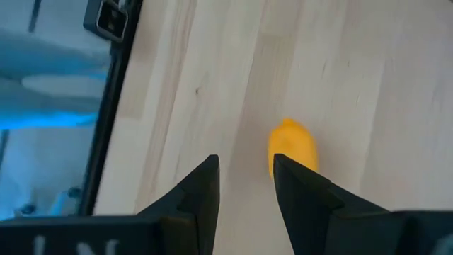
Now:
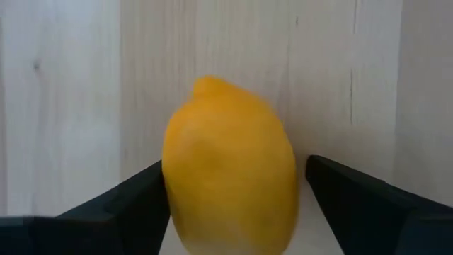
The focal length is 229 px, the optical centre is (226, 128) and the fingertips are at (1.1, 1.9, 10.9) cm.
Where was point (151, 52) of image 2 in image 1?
[262, 100]
